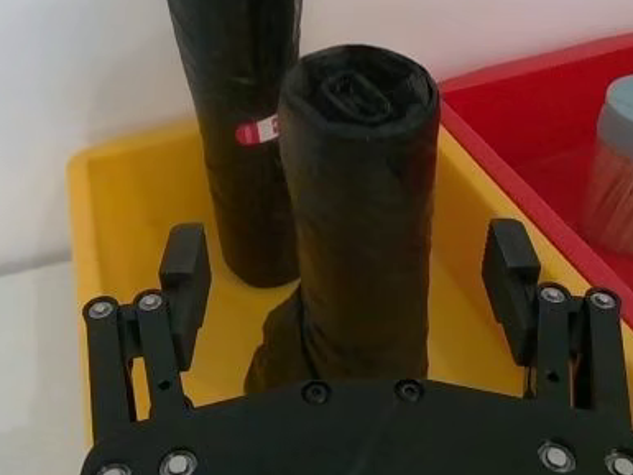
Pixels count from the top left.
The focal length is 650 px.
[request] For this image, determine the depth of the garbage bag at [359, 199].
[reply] About 17.2 centimetres
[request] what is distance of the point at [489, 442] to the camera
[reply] About 11.2 centimetres
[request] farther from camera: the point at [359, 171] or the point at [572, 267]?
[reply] The point at [572, 267]
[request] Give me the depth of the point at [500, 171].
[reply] About 30.1 centimetres
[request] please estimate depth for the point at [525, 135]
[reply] About 39.8 centimetres
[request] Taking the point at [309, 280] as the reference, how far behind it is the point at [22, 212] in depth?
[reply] About 15.6 centimetres
